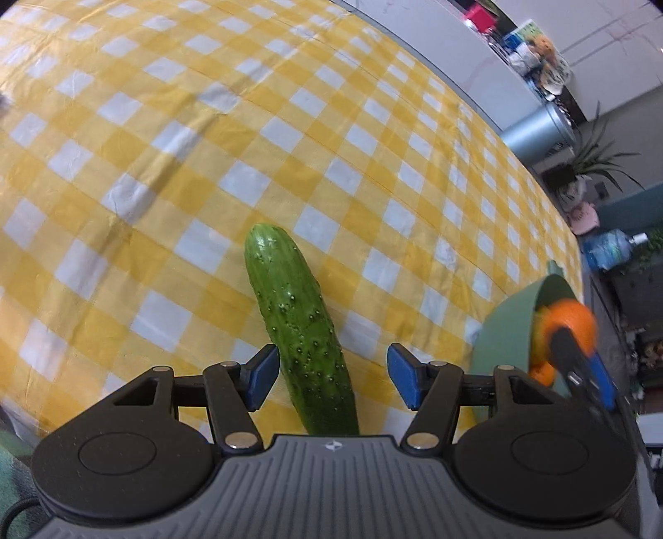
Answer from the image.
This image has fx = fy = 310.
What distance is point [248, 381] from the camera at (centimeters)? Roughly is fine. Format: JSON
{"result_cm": 10}

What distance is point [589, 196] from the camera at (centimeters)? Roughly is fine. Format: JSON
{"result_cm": 172}

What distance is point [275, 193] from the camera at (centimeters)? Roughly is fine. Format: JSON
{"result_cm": 22}

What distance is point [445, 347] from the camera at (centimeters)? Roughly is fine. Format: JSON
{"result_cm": 26}

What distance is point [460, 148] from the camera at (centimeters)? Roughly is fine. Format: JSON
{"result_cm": 36}

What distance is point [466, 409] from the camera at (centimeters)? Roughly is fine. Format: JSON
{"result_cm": 26}

